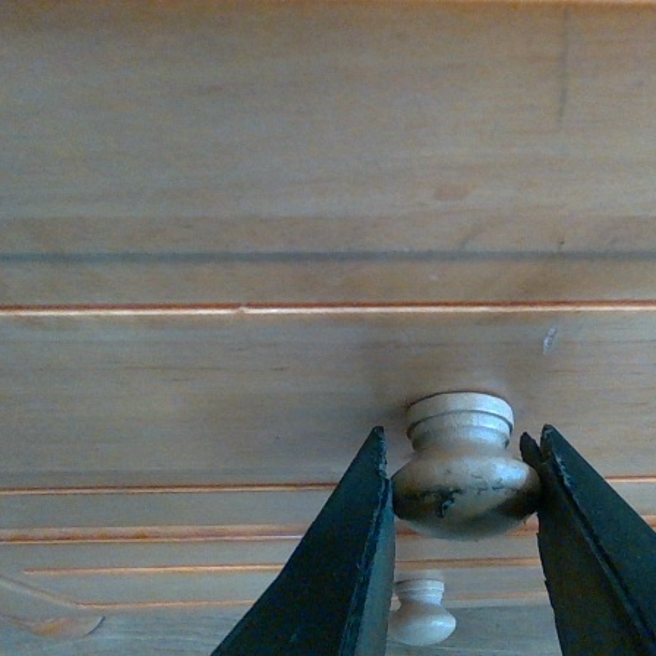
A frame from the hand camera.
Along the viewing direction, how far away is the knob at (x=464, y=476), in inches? Its depth is about 3.3 inches.
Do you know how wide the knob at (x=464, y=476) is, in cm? I'd put it at 1.9 centimeters.
